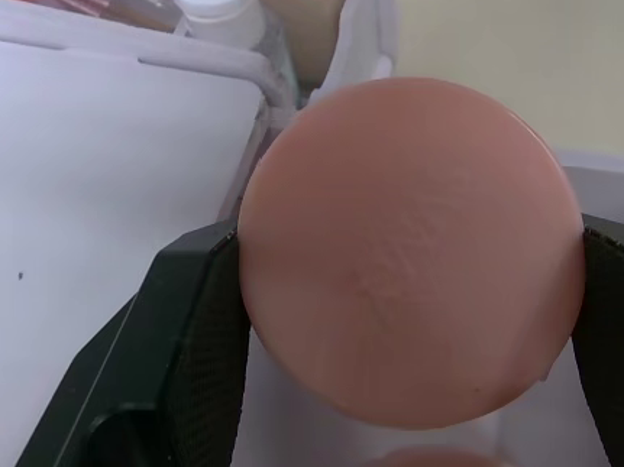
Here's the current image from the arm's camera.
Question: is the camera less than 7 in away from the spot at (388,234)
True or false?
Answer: True

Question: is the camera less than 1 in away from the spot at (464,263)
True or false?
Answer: False

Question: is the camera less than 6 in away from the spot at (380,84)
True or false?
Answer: True

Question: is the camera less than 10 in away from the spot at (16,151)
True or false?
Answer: True

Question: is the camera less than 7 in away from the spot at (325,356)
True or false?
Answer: True

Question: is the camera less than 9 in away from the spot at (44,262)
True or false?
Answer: True

